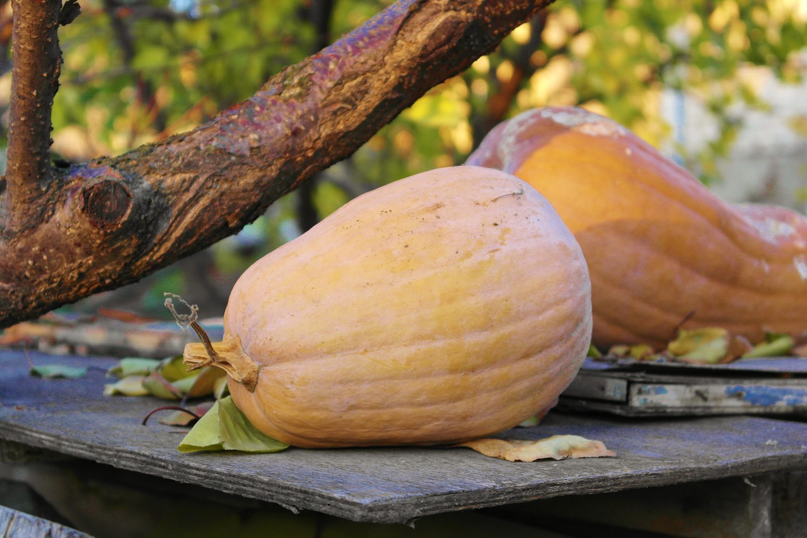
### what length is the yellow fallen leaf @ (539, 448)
It measures roughly 102 mm.

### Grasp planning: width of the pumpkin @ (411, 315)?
Just about 166 mm.

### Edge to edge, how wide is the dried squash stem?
Close to 32 mm.

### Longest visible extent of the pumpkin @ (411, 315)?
Somewhere around 261 mm.

